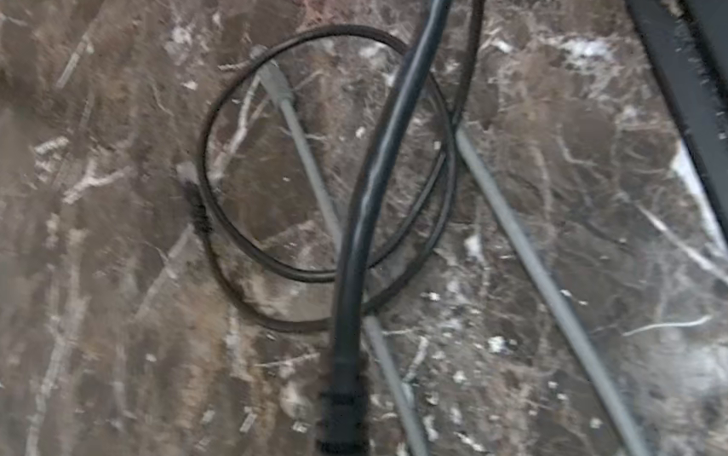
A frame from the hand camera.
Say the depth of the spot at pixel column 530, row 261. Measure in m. 0.23 meters
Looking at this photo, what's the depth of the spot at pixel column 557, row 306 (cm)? 22 centimeters
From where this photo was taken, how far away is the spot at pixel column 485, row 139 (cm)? 26 centimeters
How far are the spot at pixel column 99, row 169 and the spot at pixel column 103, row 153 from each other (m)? 0.01 meters
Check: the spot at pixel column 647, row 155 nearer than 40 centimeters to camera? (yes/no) yes
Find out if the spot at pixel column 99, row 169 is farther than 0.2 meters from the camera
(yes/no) yes
